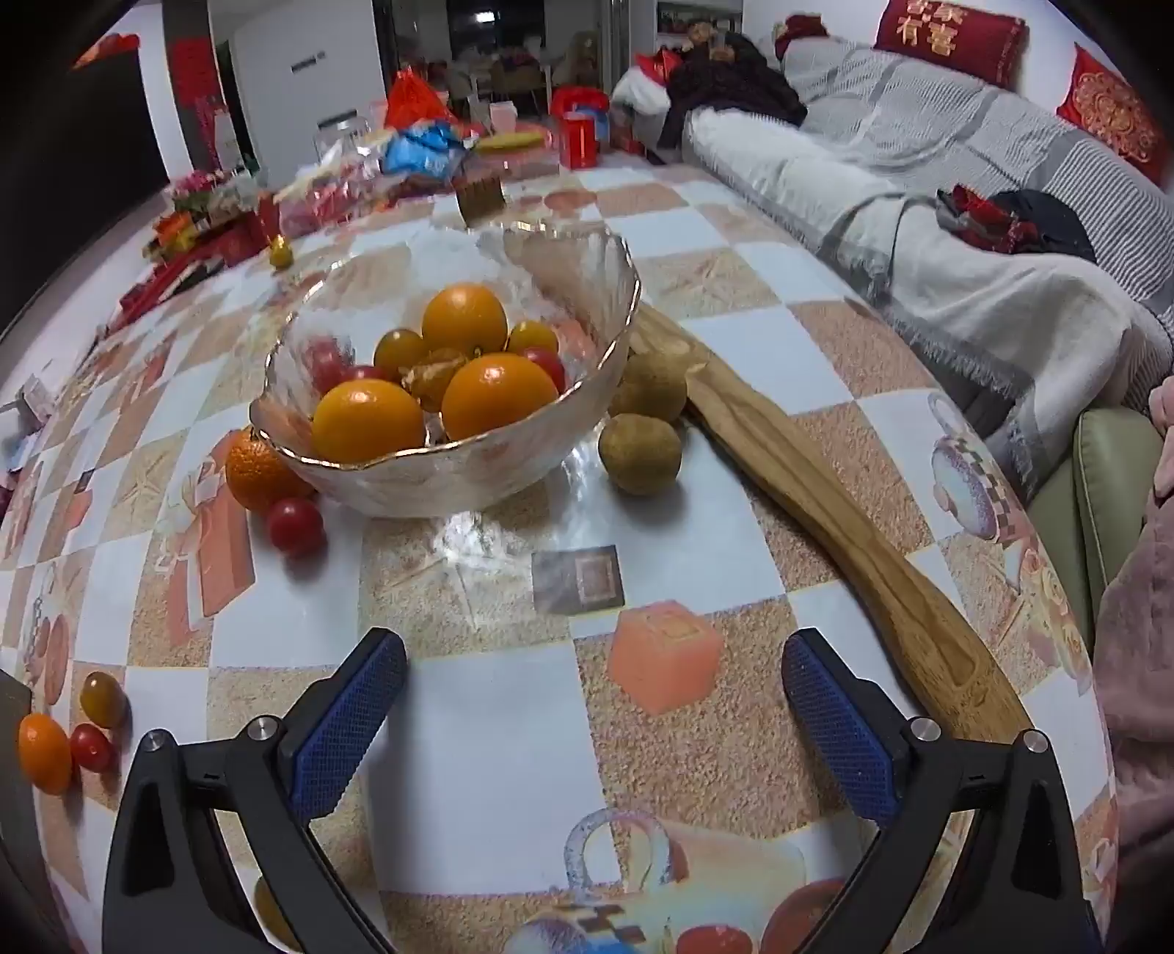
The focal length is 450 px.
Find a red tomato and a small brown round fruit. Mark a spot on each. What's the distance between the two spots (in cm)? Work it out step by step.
Red tomato: at (295, 521), depth ≈ 12.0 cm
Small brown round fruit: at (637, 448), depth ≈ 12.7 cm
Gap in the image plane ≈ 10.8 cm
Depth gap = 12.7 - 12.0 = 0.7 cm
Straight-line distance = sqrt(gap in the image plane^2 + depth gap^2) = sqrt(10.8^2 + 0.7^2) = 10.8 cm
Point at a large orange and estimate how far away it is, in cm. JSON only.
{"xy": [491, 392], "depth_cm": 12.2}
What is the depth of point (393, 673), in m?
0.10
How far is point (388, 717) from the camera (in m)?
0.10
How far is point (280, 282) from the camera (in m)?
0.25
